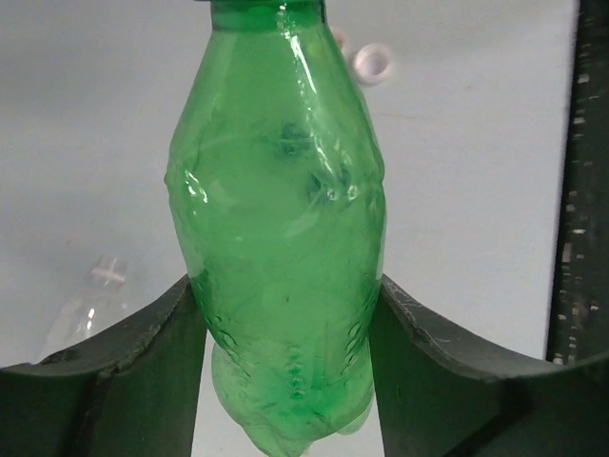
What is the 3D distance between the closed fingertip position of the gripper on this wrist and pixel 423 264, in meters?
0.205

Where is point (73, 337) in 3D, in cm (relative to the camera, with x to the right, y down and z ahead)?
(-20.5, 9.7, 35.6)

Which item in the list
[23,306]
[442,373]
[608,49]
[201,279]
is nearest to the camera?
[442,373]

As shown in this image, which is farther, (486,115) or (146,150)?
(146,150)

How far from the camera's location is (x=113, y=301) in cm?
39.0

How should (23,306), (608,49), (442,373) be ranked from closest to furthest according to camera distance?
(442,373) < (608,49) < (23,306)

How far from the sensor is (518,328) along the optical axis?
0.992 feet

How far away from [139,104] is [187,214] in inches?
15.40

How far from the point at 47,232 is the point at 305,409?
43.1 centimetres

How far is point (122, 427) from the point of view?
66 mm

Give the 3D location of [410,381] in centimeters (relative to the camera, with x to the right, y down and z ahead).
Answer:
(2.4, 3.4, 9.2)

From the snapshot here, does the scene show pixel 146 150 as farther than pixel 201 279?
Yes

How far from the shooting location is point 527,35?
32.9cm

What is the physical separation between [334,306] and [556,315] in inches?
10.39

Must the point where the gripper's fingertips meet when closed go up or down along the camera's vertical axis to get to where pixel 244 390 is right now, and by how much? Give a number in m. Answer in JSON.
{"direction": "down", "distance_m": 0.031}

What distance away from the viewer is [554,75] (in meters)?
0.319

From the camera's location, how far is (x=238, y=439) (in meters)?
0.349

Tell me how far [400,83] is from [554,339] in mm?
234

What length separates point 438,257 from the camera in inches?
12.80

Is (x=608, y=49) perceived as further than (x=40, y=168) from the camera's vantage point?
No

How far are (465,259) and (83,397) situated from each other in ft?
1.011

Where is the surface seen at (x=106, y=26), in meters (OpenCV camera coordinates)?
(-0.227, -0.231, 0.461)

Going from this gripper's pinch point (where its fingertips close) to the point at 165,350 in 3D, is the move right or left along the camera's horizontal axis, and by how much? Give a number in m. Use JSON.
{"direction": "left", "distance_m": 0.025}

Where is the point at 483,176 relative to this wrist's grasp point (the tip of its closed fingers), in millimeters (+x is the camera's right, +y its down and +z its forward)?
(146, -59, 175)

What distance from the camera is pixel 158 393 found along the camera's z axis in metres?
0.084

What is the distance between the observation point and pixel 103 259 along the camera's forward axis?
41.4 centimetres

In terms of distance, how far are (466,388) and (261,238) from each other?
49 mm
